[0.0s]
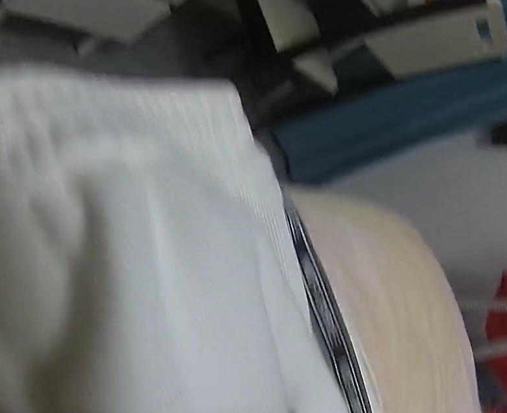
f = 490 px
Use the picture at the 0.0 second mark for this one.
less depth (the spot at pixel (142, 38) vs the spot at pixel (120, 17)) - The spot at pixel (120, 17).
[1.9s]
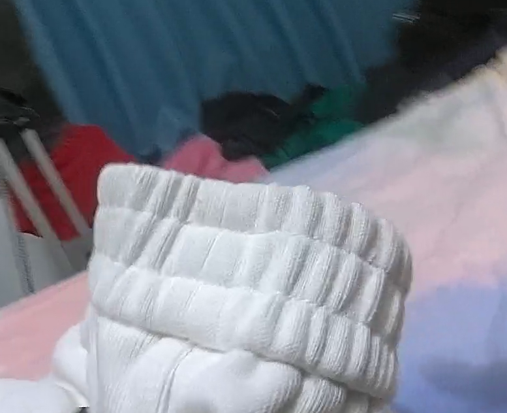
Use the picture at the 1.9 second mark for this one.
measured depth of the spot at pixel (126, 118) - 1.59 metres.
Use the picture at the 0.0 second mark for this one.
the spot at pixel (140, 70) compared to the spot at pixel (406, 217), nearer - The spot at pixel (140, 70).
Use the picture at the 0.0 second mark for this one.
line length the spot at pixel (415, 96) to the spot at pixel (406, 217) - 0.46 metres.
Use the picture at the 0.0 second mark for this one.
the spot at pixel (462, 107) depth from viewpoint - 1.62 metres.
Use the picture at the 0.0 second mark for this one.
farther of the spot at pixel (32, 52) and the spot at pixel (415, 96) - The spot at pixel (415, 96).
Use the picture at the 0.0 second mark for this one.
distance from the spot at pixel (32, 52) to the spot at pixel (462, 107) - 1.38 metres.
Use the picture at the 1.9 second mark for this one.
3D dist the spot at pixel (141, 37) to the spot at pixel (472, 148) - 1.35 metres.
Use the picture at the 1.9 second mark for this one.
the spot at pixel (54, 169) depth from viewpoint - 1.29 metres.
